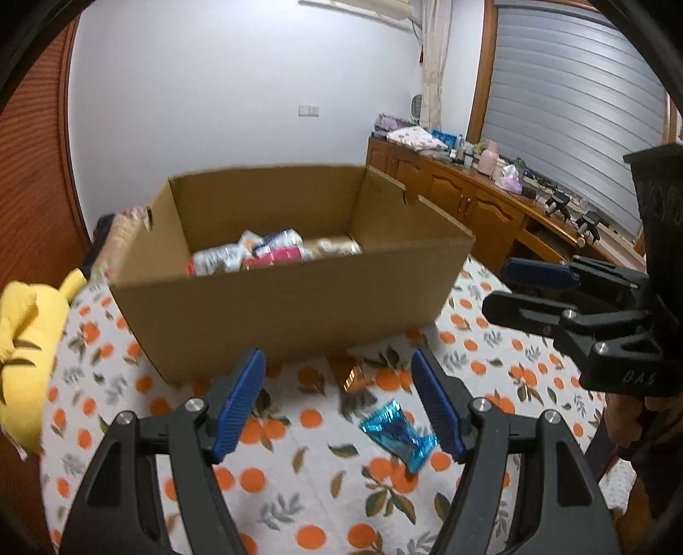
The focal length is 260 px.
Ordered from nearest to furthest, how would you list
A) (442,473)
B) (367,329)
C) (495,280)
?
(442,473) → (367,329) → (495,280)

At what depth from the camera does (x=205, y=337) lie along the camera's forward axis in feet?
0.572

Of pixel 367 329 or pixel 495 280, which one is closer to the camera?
pixel 367 329

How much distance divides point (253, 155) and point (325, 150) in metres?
0.614

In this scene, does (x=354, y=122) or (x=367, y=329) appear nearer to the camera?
(x=367, y=329)

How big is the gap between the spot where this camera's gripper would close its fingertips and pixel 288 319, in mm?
76

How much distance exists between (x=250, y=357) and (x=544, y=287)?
0.190 meters

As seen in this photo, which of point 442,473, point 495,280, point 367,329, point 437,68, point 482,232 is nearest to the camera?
point 442,473

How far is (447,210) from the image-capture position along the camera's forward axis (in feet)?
5.091

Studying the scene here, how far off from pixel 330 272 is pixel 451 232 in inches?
6.01

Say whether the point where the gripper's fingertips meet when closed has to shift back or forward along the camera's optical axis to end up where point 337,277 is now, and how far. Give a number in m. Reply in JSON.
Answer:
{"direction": "forward", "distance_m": 0.054}

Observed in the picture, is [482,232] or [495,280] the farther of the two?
[482,232]

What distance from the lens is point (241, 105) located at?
1.499 m

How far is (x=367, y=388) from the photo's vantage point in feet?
0.756

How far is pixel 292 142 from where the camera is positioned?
1.878 m

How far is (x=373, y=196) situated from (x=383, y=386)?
269 millimetres

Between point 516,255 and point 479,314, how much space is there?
3.950 ft

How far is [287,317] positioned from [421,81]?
8.623ft

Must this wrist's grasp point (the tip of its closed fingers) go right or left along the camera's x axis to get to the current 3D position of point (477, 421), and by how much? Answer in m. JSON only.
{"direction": "right", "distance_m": 0.044}

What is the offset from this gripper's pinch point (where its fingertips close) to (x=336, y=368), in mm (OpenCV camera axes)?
(-3, 48, 114)

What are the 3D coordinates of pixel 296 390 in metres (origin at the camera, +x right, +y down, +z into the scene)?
(-0.038, 0.096, 0.220)

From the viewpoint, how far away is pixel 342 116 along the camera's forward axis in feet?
6.189

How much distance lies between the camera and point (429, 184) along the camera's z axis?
1.634m

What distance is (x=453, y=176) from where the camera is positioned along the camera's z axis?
142.8cm

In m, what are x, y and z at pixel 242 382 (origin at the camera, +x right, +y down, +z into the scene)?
(-0.036, 0.037, 0.088)

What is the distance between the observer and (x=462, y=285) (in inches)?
14.99

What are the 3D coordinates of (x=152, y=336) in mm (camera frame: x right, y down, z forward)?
(-137, 39, 154)
